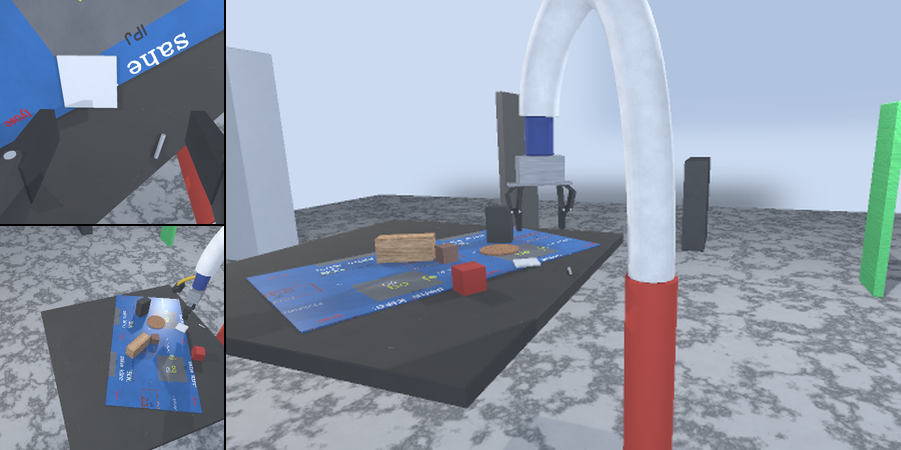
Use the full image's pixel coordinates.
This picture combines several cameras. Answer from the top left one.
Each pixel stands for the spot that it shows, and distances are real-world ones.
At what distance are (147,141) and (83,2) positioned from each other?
0.15 m

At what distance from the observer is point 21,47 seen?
0.570ft

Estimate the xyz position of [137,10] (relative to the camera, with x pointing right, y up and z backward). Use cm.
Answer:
(2.0, 7.8, -15.1)

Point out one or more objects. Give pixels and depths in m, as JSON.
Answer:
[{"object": "tile", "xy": [89, 81], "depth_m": 0.183}]

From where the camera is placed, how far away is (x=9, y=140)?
0.23m

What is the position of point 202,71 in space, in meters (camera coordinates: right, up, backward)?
(0.081, 0.036, -0.176)

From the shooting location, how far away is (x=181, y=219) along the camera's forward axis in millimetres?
1326

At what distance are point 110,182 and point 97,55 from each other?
166 mm

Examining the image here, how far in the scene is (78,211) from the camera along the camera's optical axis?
0.30 m

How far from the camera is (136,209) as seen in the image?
4.242 ft

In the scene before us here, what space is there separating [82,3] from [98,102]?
0.09 m

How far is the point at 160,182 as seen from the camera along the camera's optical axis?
3.756ft

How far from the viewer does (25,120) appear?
0.21m

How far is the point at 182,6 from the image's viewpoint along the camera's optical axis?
0.482 ft
